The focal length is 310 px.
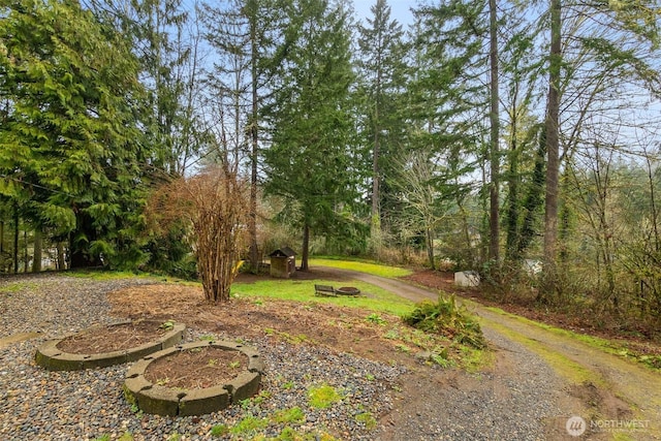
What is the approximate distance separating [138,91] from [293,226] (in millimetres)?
8094

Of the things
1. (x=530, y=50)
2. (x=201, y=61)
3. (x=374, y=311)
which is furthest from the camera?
(x=201, y=61)

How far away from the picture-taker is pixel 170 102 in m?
12.3

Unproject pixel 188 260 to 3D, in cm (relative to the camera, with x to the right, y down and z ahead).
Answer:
(-542, 154, 1194)

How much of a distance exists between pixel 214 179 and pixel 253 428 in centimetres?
464

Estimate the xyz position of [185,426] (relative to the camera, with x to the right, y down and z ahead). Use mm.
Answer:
(-1082, 1532, 2330)

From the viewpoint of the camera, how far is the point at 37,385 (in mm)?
2779

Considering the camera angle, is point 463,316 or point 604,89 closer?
point 463,316

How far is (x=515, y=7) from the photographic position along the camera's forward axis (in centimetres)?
874

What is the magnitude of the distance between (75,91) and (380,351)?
10.1m

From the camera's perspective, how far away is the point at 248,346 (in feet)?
11.9

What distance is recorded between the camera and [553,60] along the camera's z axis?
296 inches

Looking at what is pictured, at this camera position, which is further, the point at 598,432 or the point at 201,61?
the point at 201,61

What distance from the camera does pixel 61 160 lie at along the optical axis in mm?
8211

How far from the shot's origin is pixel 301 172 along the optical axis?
44.2ft

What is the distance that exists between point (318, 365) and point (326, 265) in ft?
47.6

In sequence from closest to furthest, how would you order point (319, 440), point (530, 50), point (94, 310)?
point (319, 440), point (94, 310), point (530, 50)

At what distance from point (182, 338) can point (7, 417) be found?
5.40ft

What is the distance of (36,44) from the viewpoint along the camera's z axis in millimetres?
8250

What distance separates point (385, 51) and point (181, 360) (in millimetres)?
23069

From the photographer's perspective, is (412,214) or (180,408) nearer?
(180,408)

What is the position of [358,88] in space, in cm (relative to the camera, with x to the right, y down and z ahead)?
(181, -843, 1994)

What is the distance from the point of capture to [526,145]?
380 inches
